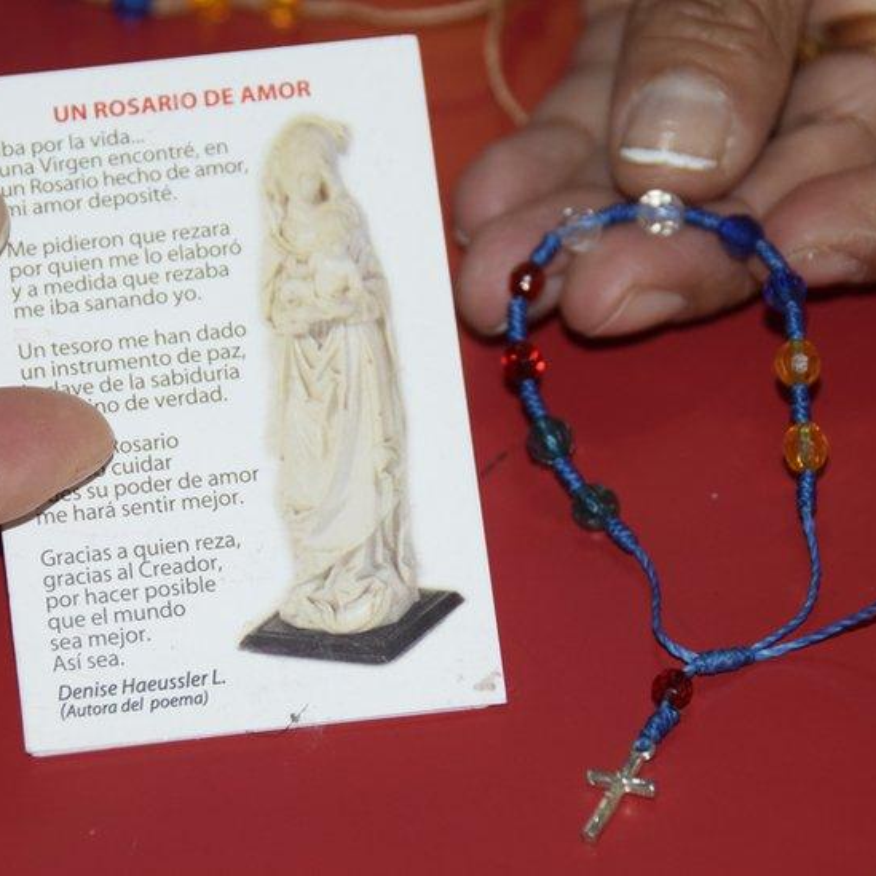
The blue corded bracelet @ (x=603, y=498) measures 0.038 metres across.
The cross pendant @ (x=616, y=790) measures 0.008 metres across.
Measured point to point, the gold ring @ (x=873, y=39) and the white prayer card @ (x=238, y=394) are 0.111 metres apart.
Judging by eye, the blue corded bracelet @ (x=603, y=498) is 0.292 metres from the camera.
The depth of the gold ring @ (x=873, y=39) is 0.322 metres.
